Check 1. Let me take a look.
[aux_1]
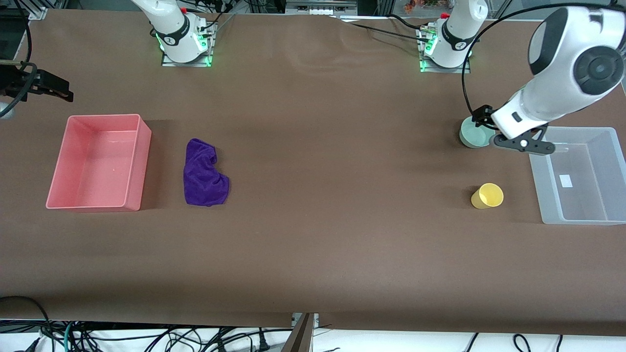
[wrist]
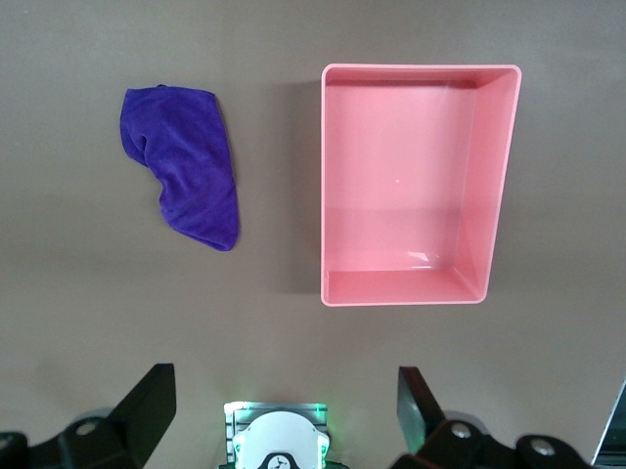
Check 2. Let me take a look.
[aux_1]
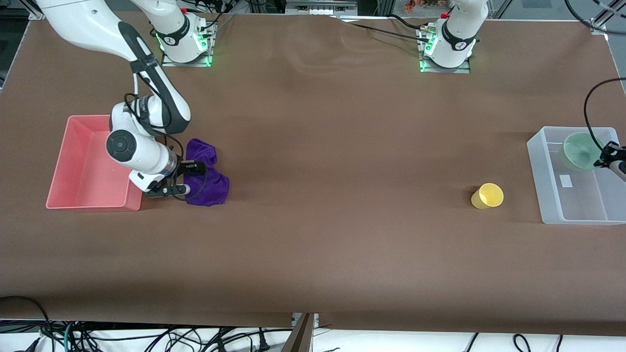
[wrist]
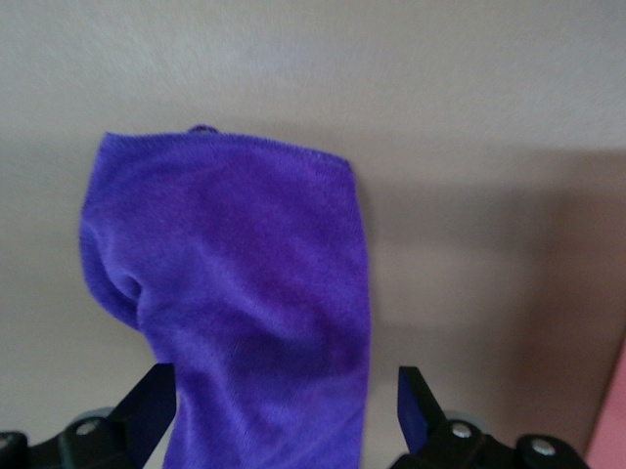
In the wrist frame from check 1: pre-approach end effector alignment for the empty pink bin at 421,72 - 147 mm to the right and 229 mm up
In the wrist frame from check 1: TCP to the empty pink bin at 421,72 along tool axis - 336 mm
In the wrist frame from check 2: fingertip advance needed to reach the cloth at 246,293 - 22 mm
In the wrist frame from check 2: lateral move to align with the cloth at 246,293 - 22 mm to the left
